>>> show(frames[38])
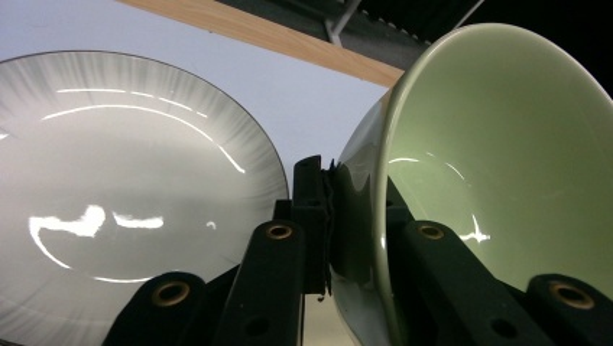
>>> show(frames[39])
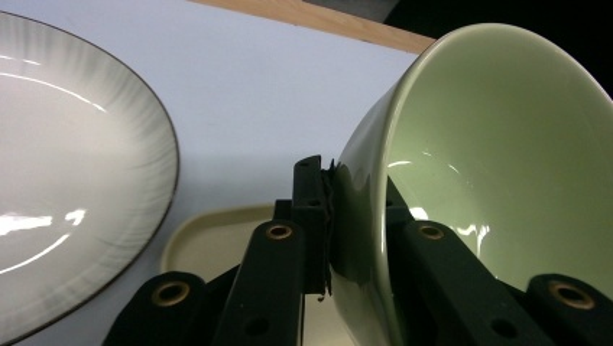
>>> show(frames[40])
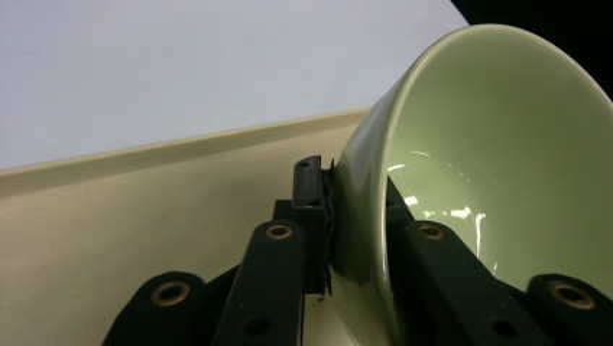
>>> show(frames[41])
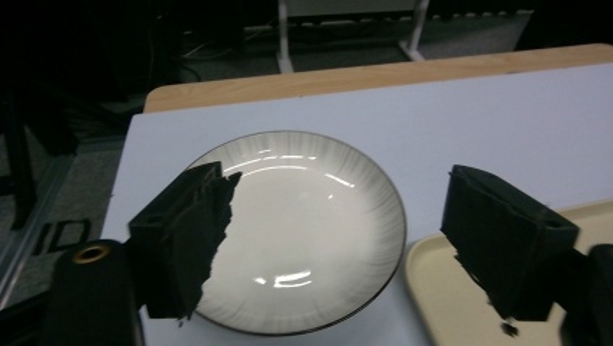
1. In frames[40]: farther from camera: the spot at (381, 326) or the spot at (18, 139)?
The spot at (18, 139) is the farther one.
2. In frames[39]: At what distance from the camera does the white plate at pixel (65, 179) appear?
It's about 17 cm away.
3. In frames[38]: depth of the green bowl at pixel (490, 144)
Around 17 cm.
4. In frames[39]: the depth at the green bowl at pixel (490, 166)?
Maybe 17 cm.
